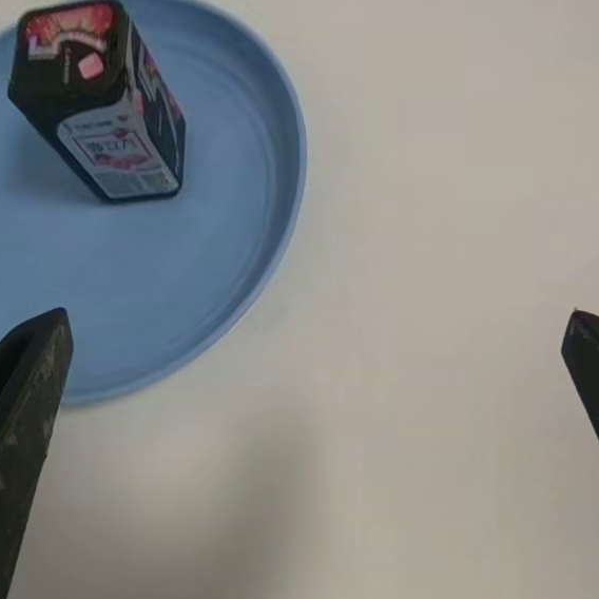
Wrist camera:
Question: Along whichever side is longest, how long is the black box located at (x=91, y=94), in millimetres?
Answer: In the real world, the longest dimension of the black box located at (x=91, y=94) is about 83 mm.

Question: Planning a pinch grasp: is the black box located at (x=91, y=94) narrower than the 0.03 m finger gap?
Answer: No

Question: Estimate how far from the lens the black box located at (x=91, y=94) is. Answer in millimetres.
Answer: The estimated depth of the black box located at (x=91, y=94) from the camera is 234 mm.

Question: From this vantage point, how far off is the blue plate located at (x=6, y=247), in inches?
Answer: The range from the camera to the blue plate located at (x=6, y=247) is 12.5 in.

